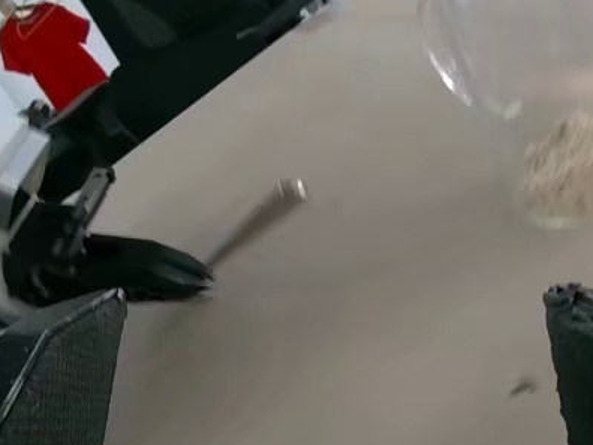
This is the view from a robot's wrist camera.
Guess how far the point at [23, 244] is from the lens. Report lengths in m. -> Around 0.296m.
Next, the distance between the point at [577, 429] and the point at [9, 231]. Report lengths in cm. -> Around 27.7cm.
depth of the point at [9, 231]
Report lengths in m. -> Around 0.291m.
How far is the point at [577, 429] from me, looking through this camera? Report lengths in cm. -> Around 8.8cm.
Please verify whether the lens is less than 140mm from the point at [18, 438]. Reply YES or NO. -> YES.
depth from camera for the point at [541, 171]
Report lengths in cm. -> Around 24.2cm.
